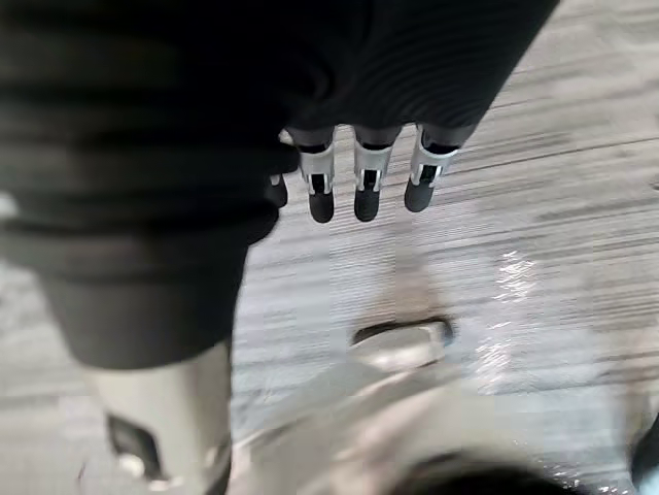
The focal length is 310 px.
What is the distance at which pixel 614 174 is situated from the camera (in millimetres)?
494

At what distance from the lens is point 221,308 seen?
66 millimetres

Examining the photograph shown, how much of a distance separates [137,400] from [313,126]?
8.1 cm

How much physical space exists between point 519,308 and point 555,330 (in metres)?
0.06

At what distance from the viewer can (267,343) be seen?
0.57 m

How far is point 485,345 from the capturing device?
51.1 centimetres

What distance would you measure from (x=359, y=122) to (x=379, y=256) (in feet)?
1.54

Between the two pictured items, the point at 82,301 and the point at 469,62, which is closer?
the point at 82,301

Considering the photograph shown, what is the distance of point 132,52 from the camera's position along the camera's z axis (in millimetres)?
40

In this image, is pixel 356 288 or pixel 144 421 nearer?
pixel 144 421

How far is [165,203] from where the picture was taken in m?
0.05

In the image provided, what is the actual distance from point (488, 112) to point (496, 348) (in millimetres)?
391

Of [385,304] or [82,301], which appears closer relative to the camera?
[82,301]

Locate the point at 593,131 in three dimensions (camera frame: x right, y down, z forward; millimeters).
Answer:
(439, -208, 498)

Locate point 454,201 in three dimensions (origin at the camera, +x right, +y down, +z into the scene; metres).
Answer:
(0.227, -0.100, 0.532)

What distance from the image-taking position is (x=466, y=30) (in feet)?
0.20

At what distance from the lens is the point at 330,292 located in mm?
559

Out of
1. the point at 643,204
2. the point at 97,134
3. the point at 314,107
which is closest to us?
the point at 97,134

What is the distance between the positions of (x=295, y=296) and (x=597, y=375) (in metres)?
0.52

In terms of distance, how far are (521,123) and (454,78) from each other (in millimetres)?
564

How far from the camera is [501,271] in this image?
0.52 metres

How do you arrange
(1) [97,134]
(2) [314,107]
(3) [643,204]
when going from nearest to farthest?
1. (1) [97,134]
2. (2) [314,107]
3. (3) [643,204]

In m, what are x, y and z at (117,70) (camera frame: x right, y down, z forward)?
(-0.027, -0.025, 0.040)
